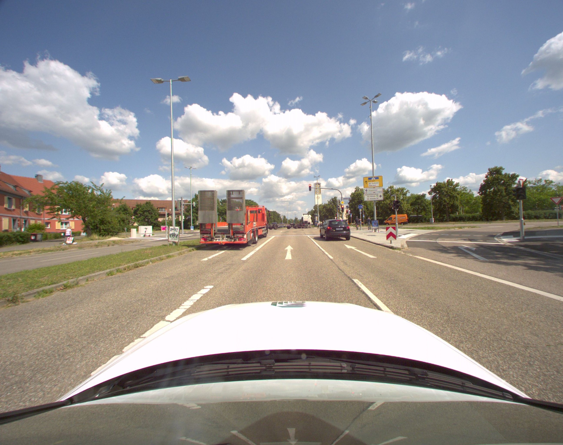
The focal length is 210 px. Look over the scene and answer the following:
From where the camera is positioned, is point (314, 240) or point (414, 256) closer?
point (414, 256)

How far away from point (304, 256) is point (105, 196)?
2645 cm

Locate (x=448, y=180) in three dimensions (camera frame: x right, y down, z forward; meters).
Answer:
(36.62, -9.14, 47.38)

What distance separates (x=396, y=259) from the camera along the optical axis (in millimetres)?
7875

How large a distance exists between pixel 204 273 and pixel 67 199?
2463cm

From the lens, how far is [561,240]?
35.6 ft

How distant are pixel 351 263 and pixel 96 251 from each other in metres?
17.0

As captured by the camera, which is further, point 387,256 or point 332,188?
point 332,188

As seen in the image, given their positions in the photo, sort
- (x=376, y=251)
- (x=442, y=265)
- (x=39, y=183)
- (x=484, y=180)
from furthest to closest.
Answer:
1. (x=484, y=180)
2. (x=39, y=183)
3. (x=376, y=251)
4. (x=442, y=265)

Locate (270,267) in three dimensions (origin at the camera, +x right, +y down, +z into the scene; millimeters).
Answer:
(-491, 1506, 6987)

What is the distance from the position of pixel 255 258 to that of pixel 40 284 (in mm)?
5835

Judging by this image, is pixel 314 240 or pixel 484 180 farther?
pixel 484 180

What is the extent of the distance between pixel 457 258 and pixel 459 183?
169 feet

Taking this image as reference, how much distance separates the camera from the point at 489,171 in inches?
1831

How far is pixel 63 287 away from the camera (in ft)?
16.3

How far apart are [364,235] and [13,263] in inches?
847

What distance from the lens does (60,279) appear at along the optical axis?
5334mm

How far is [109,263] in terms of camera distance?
7.32 metres

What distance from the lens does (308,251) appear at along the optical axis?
10.3 metres

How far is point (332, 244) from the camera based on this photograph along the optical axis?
42.2ft

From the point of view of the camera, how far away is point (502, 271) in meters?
5.90

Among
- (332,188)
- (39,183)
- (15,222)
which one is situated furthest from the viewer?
(39,183)

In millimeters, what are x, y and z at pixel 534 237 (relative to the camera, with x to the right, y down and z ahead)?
(15348, 978, 12988)
